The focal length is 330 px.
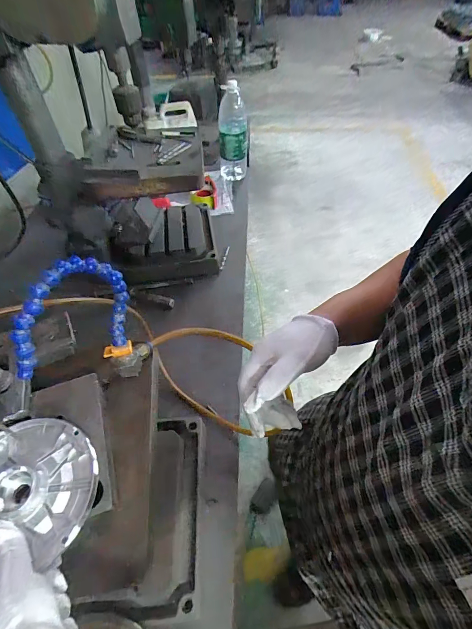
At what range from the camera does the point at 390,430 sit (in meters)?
0.25

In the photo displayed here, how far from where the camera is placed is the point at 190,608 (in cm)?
48.0

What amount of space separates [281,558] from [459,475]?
1144 millimetres

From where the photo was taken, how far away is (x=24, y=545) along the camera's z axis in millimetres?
274

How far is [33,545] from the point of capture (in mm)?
285

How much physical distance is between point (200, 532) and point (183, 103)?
1.14 m

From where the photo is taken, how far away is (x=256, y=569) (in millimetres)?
1073

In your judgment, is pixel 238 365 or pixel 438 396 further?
pixel 238 365

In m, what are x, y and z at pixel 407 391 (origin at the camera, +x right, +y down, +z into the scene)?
(0.131, 0.059, 0.249)

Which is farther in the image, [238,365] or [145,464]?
[238,365]

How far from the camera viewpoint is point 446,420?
20.7 cm

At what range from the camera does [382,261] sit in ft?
6.49

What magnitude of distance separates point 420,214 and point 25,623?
2443 mm

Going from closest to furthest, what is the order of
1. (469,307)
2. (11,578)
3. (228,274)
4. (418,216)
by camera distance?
(469,307)
(11,578)
(228,274)
(418,216)

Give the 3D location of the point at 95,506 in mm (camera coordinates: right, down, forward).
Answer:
(-131, 179, 309)

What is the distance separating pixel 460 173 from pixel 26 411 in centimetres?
262.8

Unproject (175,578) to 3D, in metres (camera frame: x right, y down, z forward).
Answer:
(-0.091, 0.402, 0.500)

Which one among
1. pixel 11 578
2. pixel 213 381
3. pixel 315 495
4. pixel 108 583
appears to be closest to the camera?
pixel 11 578

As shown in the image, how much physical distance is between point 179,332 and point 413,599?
13.85 inches

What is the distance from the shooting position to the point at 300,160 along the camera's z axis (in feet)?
8.60

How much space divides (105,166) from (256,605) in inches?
51.90

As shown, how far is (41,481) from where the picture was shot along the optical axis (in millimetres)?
313

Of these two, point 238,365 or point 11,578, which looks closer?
point 11,578
